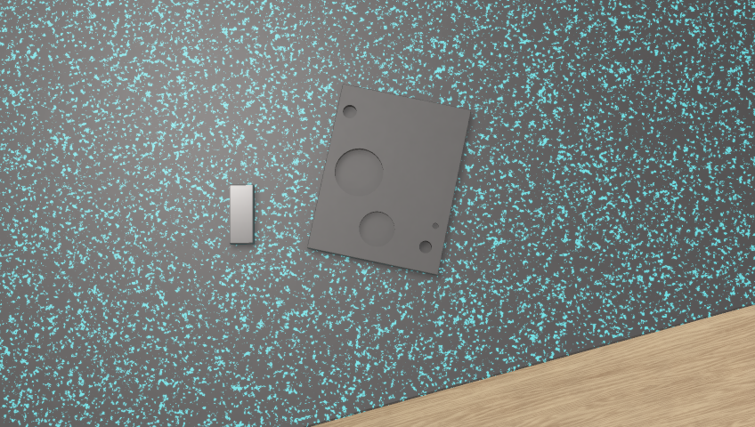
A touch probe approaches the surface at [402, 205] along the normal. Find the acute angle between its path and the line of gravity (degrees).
0
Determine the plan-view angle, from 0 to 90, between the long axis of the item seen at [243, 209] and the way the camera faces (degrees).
1
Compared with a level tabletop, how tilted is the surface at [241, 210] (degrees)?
0
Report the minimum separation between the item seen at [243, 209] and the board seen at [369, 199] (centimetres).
5.1
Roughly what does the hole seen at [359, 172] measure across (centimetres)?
4.7
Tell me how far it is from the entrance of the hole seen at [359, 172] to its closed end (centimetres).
0.7
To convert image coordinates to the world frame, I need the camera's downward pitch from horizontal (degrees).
83
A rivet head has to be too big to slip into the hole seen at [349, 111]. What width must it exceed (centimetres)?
1.3
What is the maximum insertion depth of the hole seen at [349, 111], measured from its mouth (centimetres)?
0.8
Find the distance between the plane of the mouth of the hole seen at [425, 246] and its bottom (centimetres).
1.0
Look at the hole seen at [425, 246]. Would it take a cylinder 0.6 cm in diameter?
yes
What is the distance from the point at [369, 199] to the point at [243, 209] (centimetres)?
12.0
